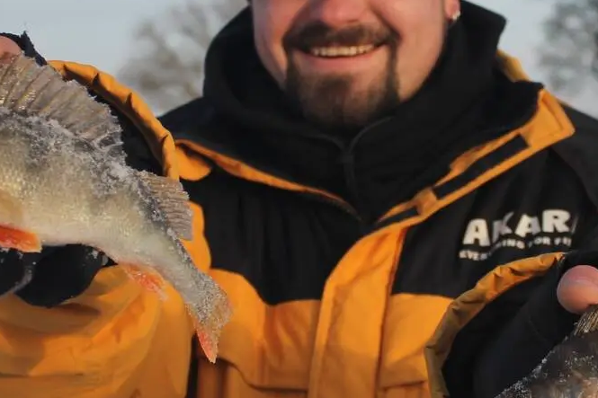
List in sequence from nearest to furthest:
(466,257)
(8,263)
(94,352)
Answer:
1. (8,263)
2. (94,352)
3. (466,257)

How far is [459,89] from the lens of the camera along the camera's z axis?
9.72ft

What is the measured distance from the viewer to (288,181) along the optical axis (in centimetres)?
283

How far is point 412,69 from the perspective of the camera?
3.01 meters

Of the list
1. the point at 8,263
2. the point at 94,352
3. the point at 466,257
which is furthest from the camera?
the point at 466,257

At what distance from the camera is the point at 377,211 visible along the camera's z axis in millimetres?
2806

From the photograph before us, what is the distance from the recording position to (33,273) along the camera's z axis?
6.44 ft

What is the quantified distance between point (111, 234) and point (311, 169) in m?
1.03

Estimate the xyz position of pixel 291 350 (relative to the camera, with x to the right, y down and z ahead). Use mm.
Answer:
(-15, 357, 2633)

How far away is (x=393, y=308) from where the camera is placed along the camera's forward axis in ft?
8.48

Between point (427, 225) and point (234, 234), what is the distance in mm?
502

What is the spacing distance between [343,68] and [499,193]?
536mm

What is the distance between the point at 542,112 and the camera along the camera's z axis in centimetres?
281

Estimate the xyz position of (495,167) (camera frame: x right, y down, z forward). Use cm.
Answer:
(48, -8, 270)

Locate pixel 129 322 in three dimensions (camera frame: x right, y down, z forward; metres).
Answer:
(-0.34, 0.25, 2.30)

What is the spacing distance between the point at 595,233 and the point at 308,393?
2.56ft

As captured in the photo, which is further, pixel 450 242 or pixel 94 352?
pixel 450 242

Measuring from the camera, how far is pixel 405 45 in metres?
2.98

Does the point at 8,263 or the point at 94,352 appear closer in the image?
the point at 8,263

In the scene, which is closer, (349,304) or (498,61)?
(349,304)

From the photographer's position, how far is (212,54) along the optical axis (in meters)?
3.21

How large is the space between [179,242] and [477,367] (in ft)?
1.96

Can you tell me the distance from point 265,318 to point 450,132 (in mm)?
701
